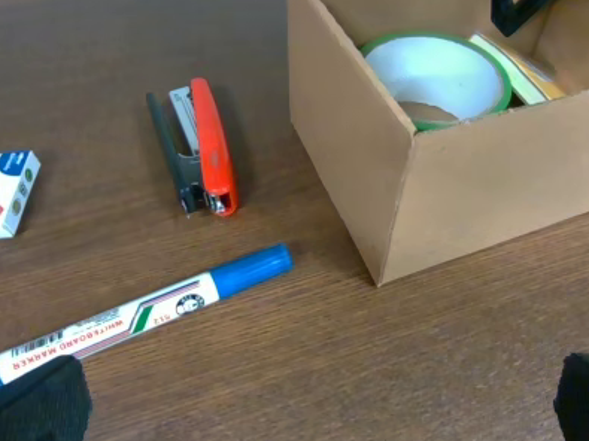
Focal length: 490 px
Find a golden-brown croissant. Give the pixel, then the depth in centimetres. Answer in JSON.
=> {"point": null, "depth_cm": null}
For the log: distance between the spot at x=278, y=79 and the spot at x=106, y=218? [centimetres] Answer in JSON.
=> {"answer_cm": 15.2}
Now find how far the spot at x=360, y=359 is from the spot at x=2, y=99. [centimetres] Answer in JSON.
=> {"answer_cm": 29.3}
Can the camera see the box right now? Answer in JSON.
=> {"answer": true}
